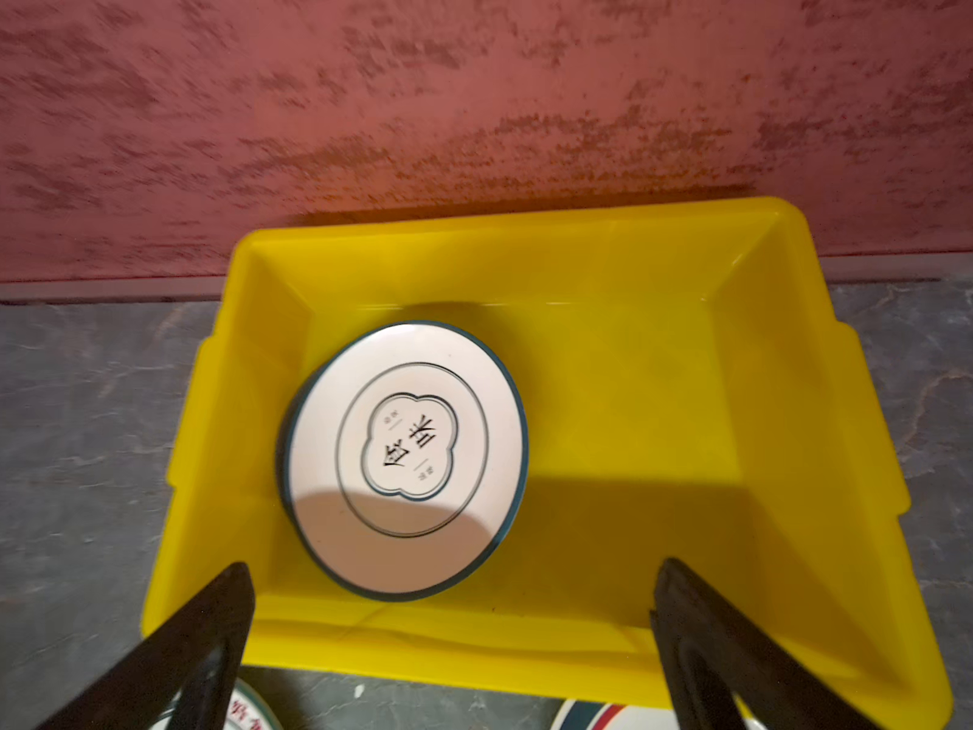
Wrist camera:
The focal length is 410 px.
### Identify whether the white plate located at (x=402, y=477) is left or right of the gripper in the image.
left

### How far forward along the gripper's pointing direction does the yellow plastic bin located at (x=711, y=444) sit relative to the gripper's fingertips? Report lengths in cm. Number only.
17.3

### What's the sideways correction so the jaws line up with the yellow plastic bin? Report lengths in cm. Number only. Count right as positive.
18.6

